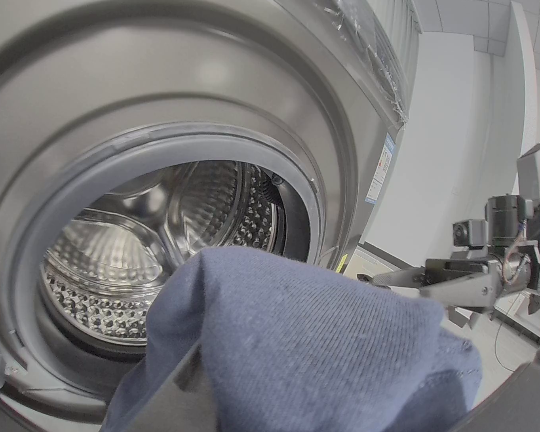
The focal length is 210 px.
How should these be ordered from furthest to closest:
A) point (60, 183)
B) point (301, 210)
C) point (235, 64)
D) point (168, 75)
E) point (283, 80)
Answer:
point (301, 210) → point (283, 80) → point (235, 64) → point (168, 75) → point (60, 183)

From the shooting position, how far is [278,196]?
0.827 ft

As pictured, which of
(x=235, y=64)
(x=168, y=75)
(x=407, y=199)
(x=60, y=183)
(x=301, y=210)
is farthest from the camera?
(x=407, y=199)

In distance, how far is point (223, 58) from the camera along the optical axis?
0.352 ft

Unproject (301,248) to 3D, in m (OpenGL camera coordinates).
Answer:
(0.041, -0.043, -0.271)

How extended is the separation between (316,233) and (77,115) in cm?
25.6

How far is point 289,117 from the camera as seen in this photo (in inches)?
6.46

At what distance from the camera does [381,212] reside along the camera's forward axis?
2.262 meters

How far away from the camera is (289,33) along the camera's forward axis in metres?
0.117

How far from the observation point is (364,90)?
204 mm

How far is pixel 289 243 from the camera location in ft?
0.928

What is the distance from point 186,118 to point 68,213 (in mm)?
87

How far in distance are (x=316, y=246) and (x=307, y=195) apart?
3.63 inches

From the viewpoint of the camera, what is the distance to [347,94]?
18.7cm

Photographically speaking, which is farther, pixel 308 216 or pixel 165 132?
pixel 308 216

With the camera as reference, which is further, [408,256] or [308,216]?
[408,256]

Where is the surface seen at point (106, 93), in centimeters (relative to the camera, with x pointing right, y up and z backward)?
(-8.3, 6.4, -7.5)

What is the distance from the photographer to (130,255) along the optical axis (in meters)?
0.385

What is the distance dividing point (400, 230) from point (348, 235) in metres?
2.268

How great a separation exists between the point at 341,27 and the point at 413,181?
8.000ft

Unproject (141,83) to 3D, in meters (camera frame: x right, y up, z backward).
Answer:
(-0.068, 0.073, -0.085)

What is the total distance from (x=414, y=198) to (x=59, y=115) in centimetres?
261.0

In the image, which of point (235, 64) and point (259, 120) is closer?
point (235, 64)
